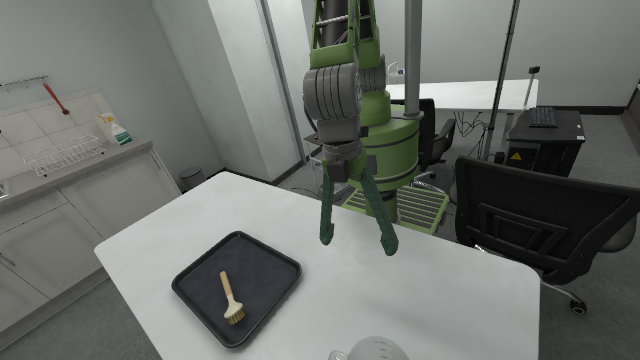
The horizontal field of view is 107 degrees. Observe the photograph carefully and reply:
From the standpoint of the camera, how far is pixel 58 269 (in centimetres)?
173.7

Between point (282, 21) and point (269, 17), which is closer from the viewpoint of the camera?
point (269, 17)

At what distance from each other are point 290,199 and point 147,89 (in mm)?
2250

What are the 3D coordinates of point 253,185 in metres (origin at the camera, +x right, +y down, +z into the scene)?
(-0.378, 0.031, 1.364)

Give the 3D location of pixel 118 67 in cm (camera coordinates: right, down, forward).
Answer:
(-185.5, -103.6, 220.9)

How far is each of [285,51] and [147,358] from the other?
8.965 ft

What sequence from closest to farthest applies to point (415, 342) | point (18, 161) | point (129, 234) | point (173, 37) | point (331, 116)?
point (331, 116) → point (415, 342) → point (129, 234) → point (18, 161) → point (173, 37)

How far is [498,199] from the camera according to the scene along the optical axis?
949mm

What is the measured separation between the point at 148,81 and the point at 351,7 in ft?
9.188

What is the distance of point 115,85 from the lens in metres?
2.217

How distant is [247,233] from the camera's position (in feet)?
3.366

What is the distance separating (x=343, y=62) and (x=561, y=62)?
12.532ft

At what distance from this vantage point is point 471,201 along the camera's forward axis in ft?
3.427

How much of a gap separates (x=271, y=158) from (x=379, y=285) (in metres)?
2.153

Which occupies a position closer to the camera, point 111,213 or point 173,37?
point 111,213

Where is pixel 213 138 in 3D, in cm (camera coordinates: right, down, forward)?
(-134.3, -52.3, 302.5)

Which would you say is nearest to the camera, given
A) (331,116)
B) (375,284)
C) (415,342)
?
(331,116)

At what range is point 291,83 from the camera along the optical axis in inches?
105.77

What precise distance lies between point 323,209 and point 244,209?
788mm

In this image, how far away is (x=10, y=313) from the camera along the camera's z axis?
1.595 m

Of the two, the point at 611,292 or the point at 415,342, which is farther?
the point at 611,292

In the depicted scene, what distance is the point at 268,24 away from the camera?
2273 mm

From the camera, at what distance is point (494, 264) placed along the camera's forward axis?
0.705m
